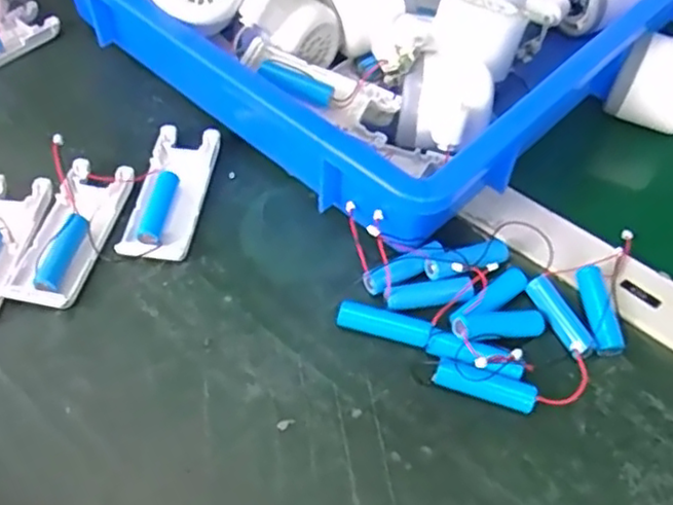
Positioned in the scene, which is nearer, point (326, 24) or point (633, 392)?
point (633, 392)

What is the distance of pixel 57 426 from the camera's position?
0.332 metres

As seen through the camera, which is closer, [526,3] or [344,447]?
[344,447]

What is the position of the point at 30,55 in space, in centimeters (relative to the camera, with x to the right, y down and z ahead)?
(-23.1, -14.8, 49.8)

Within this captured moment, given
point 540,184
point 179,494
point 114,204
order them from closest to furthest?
point 179,494 → point 114,204 → point 540,184

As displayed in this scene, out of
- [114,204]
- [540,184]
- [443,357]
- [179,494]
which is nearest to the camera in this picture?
[179,494]

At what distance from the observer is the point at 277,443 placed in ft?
1.090

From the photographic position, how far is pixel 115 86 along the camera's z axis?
1.561 feet

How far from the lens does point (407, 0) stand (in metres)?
0.447

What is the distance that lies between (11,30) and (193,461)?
0.376 metres

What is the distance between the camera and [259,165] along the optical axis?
1.456 ft

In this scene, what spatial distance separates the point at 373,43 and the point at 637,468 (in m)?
0.301

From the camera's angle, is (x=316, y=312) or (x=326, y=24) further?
(x=326, y=24)

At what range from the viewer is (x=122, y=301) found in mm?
375

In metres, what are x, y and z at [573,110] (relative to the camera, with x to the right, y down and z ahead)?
(0.170, -0.101, 0.480)

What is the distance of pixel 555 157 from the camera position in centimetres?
48.5

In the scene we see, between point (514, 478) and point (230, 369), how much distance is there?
15.3 centimetres

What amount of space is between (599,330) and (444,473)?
0.372 ft

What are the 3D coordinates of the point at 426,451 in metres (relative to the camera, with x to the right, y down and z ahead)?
(0.045, 0.098, 0.332)

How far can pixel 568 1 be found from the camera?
0.495 metres

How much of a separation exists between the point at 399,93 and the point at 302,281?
13.0 centimetres

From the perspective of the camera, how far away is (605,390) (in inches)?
13.94

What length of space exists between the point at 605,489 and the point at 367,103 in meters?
0.252
